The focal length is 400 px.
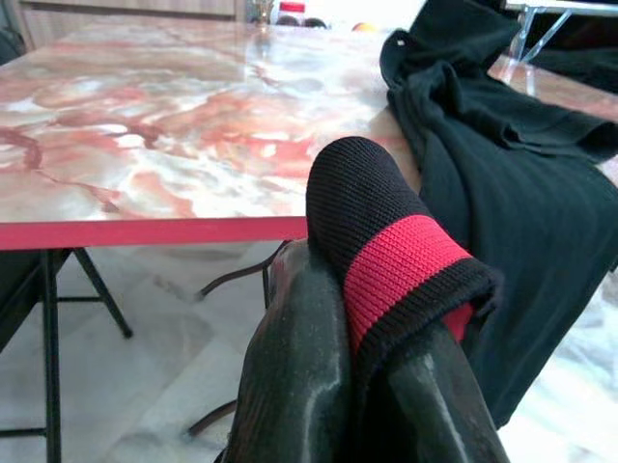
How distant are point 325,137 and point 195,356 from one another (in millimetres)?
856

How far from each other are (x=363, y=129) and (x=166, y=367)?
34.19 inches

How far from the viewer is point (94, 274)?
0.973 metres

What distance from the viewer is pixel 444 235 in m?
0.068

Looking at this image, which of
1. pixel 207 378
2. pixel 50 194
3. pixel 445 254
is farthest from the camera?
pixel 207 378

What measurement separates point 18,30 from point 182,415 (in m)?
1.075

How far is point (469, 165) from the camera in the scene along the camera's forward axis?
0.264 m

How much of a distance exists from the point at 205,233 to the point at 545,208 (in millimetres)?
217

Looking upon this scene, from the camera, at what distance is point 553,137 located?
1.155 feet

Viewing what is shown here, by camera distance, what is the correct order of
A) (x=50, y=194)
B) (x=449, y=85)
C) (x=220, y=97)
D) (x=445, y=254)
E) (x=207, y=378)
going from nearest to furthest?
(x=445, y=254) < (x=50, y=194) < (x=449, y=85) < (x=220, y=97) < (x=207, y=378)

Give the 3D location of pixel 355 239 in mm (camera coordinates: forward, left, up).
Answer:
(70, -8, -1)

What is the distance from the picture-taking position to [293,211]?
23.6 cm

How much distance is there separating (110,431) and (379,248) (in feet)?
3.270

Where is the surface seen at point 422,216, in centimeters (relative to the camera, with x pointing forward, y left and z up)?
(7.1, -2.0, 0.3)

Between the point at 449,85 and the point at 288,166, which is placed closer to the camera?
the point at 288,166

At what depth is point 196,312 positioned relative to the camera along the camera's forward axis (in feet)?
3.806

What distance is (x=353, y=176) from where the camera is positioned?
80 millimetres

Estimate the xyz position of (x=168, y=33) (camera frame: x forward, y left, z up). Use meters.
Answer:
(0.748, 0.275, 0.382)

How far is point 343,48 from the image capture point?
0.722 meters

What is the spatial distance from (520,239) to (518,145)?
11.2cm

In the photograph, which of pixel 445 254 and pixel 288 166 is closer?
pixel 445 254

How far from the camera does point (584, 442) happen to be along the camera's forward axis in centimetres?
90.8

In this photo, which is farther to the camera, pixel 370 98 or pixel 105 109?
pixel 370 98
